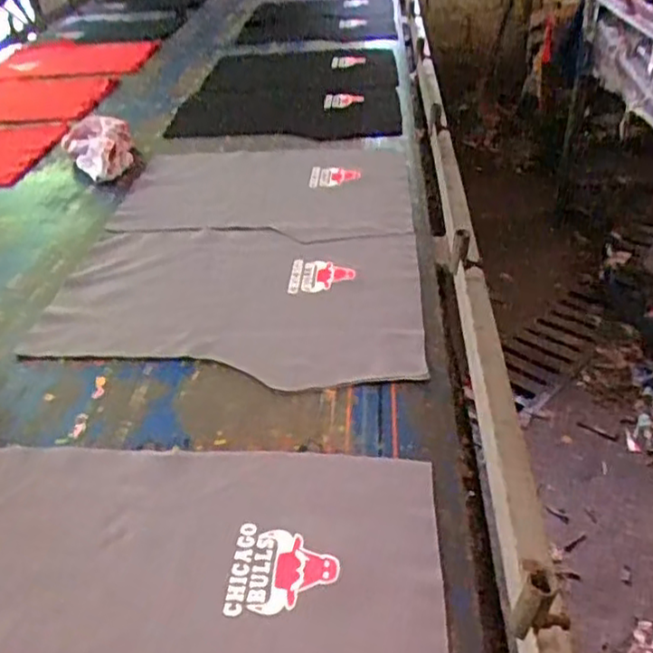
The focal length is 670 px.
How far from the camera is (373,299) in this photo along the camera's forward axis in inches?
33.12

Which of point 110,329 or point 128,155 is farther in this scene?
point 128,155

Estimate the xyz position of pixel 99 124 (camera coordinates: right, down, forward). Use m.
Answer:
(-0.427, -0.381, 1.271)

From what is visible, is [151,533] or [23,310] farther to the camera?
[23,310]

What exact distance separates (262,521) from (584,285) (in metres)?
2.011

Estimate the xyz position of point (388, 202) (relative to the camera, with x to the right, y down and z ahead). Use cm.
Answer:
(9.8, -19.6, 106.2)

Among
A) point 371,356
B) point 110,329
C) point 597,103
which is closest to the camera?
point 371,356

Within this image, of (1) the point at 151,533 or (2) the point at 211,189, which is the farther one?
(2) the point at 211,189

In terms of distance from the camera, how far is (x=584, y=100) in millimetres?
2405

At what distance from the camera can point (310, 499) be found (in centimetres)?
58.6

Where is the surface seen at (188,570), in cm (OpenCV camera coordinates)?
(-11.0, 19.4, 53.7)

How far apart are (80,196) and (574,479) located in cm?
130.5

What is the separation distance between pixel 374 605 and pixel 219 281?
48.3 cm

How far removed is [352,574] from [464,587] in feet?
0.290

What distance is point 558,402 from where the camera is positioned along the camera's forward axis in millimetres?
1926

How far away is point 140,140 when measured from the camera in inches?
52.15

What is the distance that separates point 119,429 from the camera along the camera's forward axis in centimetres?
67.5

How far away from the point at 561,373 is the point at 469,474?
1445 mm

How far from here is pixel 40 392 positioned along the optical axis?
2.395 ft

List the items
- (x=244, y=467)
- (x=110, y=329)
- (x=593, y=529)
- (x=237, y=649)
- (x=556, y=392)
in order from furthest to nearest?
1. (x=556, y=392)
2. (x=593, y=529)
3. (x=110, y=329)
4. (x=244, y=467)
5. (x=237, y=649)

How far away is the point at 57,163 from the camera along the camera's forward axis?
1268 millimetres

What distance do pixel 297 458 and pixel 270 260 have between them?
1.192 ft

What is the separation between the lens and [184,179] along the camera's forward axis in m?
1.185
